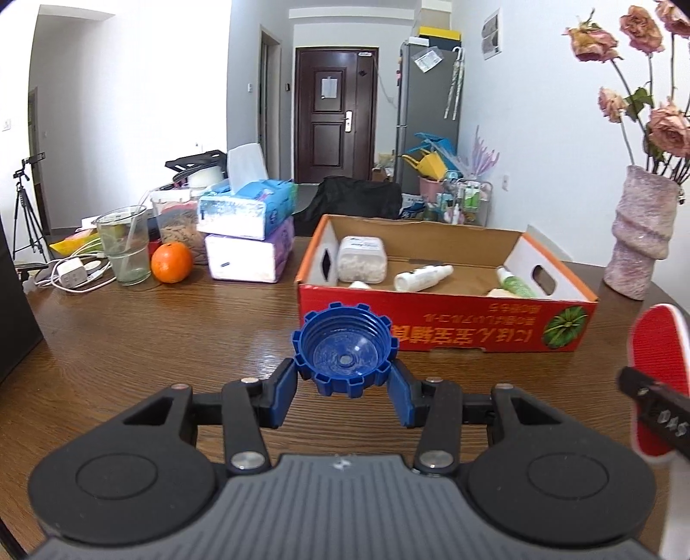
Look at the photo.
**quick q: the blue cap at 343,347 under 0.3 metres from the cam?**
Yes.

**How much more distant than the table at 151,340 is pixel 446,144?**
1.96 metres.

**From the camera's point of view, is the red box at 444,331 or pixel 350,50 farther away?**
My answer is pixel 350,50.

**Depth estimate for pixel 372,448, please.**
The depth is 0.22 metres.

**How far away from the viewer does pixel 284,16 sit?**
Roughly 3.12 metres from the viewpoint.

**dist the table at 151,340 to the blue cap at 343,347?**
Somewhere around 0.27 metres.

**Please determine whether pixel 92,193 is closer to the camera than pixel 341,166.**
Yes.

